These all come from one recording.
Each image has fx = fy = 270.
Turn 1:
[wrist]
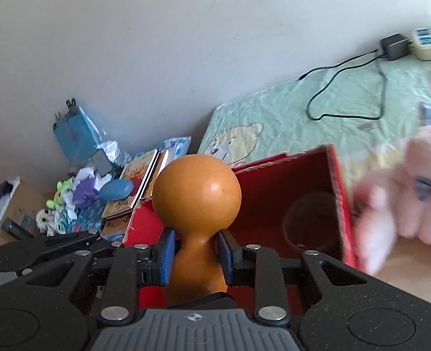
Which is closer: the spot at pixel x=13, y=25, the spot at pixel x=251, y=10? the spot at pixel x=251, y=10
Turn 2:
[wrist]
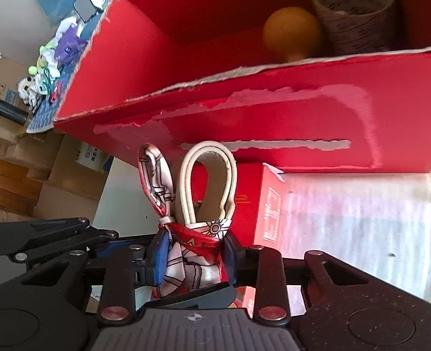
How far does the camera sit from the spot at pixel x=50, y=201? 79 inches
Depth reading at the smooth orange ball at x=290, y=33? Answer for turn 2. 8 inches
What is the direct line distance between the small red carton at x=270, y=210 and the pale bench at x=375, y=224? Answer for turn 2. 3 inches
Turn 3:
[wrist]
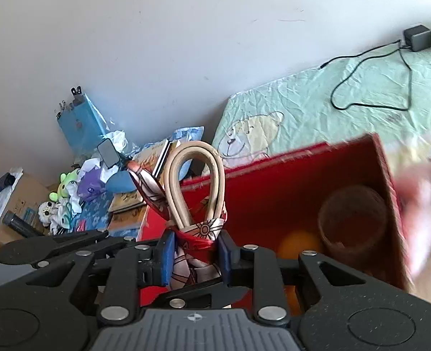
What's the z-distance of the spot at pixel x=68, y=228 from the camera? 33 inches
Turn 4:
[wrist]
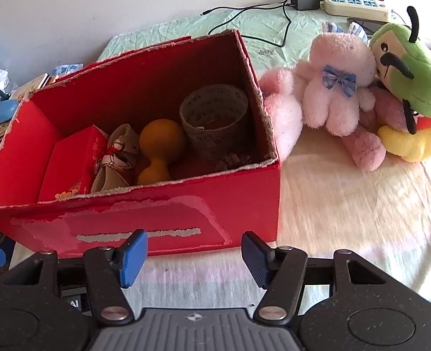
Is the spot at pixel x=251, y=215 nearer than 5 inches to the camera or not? nope
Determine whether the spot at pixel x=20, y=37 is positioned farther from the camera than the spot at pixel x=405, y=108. yep
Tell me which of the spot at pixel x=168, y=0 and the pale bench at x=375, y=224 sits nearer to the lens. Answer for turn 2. the pale bench at x=375, y=224
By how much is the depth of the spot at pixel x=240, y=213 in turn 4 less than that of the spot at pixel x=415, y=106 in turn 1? 7 inches
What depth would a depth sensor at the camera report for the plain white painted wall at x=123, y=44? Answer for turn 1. 27 inches
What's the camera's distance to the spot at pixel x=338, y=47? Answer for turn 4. 10 inches
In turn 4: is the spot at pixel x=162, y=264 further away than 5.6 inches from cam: yep
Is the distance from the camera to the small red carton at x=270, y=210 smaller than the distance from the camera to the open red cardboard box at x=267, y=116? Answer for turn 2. nope
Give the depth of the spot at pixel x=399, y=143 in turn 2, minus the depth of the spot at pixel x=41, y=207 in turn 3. -33 inches
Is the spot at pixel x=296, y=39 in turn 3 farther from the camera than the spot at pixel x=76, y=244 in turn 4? yep
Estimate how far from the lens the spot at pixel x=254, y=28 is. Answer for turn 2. 12 inches
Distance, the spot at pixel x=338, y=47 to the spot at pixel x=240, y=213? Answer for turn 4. 8 inches
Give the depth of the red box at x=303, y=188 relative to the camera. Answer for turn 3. 12 inches
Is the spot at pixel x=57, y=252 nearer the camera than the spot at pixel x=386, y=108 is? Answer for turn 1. yep
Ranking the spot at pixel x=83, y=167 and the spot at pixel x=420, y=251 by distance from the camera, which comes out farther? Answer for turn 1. the spot at pixel x=83, y=167
